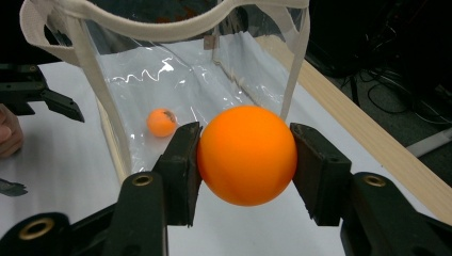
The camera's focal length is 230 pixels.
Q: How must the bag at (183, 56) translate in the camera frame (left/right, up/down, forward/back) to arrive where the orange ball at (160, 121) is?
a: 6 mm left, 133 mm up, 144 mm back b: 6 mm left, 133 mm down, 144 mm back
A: b
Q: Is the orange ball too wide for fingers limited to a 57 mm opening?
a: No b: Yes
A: a
